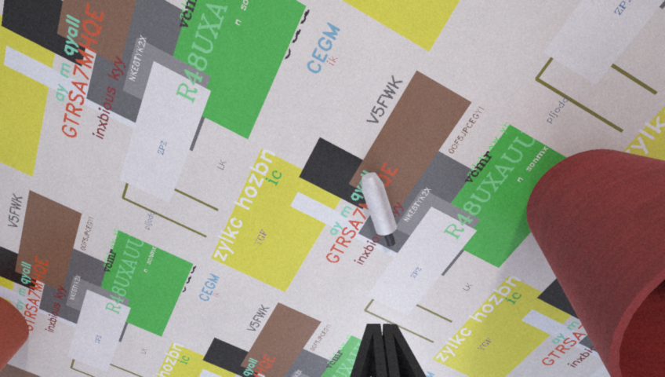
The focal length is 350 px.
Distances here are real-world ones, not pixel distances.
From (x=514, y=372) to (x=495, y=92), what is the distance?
199 millimetres

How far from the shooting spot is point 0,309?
0.246 metres

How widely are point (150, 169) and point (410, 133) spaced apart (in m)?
0.150

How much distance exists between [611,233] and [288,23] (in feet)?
0.529

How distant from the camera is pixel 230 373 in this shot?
0.268 metres

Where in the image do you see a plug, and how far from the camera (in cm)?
(379,206), 19.2 cm

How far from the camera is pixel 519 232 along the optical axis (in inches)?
8.12

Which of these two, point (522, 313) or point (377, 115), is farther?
point (522, 313)

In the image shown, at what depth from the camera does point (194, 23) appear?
0.566 ft

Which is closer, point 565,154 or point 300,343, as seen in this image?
point 565,154

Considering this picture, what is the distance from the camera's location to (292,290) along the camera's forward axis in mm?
233

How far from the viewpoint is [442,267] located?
21.9 centimetres

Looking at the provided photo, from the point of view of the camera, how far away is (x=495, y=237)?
0.208 meters

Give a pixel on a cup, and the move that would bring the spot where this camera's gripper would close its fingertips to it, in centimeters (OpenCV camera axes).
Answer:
(608, 251), offset (8.4, -2.4, 2.1)

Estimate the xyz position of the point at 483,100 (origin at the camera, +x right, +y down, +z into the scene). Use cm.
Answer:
(7.6, -4.5, 17.8)

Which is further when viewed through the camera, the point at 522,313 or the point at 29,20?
the point at 522,313

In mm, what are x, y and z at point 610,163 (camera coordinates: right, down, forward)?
(126, -11, 160)

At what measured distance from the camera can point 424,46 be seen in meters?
0.170

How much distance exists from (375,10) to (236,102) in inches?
3.28
